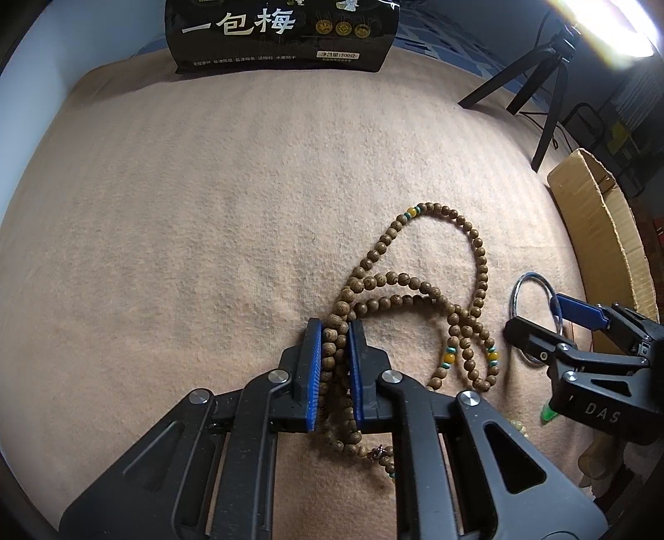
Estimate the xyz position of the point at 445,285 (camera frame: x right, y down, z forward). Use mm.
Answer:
(66, 14, 138)

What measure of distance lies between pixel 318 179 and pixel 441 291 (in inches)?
3.93

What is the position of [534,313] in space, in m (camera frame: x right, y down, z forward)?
(0.149, 0.038, 0.141)

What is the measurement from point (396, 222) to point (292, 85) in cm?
16.7

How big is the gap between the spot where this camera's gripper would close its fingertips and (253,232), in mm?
66

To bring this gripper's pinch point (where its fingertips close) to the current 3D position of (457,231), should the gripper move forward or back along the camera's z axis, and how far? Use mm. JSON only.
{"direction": "forward", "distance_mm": 24}

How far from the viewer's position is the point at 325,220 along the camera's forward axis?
0.142 metres

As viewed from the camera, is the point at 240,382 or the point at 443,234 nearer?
the point at 240,382

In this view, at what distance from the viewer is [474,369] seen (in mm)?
118

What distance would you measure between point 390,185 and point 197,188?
0.406 ft

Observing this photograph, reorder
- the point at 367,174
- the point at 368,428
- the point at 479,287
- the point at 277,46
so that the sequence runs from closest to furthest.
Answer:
the point at 368,428, the point at 479,287, the point at 367,174, the point at 277,46

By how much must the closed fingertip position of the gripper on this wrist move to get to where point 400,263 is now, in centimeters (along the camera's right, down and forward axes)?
(3.8, -3.4, 0.8)

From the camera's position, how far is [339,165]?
160mm

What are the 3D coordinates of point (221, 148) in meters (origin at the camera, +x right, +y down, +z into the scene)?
(-0.077, -0.078, 0.153)

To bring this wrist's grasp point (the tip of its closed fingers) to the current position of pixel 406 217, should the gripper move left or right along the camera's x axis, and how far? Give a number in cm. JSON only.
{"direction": "right", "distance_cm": 4.5}

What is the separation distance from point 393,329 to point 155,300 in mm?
126

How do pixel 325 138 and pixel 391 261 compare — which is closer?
pixel 391 261

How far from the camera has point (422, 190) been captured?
16.3cm

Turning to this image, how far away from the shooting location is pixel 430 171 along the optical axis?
172 millimetres

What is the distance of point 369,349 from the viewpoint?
9.3 centimetres

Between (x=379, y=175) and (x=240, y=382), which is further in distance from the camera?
(x=379, y=175)

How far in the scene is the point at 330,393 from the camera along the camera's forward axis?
106mm

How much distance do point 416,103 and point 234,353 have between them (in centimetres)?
26.3

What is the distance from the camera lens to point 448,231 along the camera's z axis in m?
0.153

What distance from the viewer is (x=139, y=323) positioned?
0.340 ft

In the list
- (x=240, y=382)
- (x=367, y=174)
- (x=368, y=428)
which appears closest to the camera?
(x=368, y=428)
